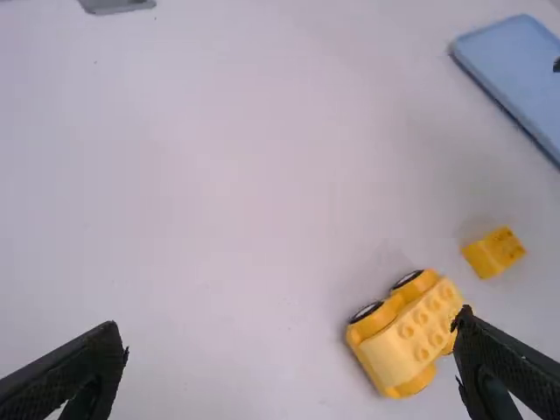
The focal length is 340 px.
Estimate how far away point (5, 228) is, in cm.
20.9
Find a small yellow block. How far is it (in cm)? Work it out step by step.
Pixel: (494, 253)
Endpoints: (485, 238), (505, 268)
Apparent size = sqrt((505 - 485)**2 + (268 - 238)**2) = 36 px
Real size ~ 3.0 cm
Depth = focal length * real size / apparent size = 340 * 3.0 / 36 = 28.3 cm
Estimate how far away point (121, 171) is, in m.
0.249
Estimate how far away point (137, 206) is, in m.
0.241
